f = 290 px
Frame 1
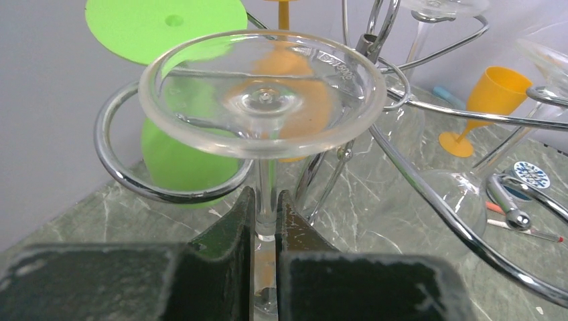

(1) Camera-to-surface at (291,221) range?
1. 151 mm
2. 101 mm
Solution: 2
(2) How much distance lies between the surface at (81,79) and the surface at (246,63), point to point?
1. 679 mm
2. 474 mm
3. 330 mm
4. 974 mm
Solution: 3
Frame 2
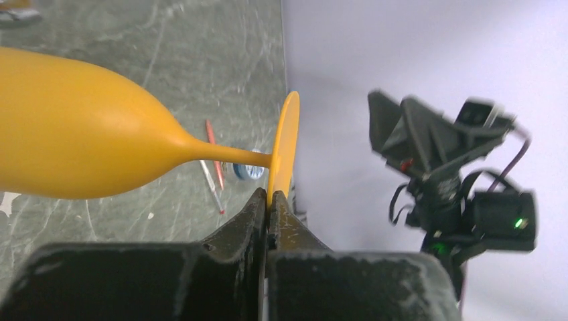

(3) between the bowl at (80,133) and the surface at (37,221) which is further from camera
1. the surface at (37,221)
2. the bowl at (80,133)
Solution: 1
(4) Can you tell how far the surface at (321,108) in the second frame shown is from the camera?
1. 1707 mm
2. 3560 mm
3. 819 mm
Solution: 3
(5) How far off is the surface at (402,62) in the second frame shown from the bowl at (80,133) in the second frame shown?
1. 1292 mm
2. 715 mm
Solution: 2
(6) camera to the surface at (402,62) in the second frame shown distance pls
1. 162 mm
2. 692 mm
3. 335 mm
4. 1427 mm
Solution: 2
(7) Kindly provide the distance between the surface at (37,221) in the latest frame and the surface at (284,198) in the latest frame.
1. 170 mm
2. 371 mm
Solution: 2
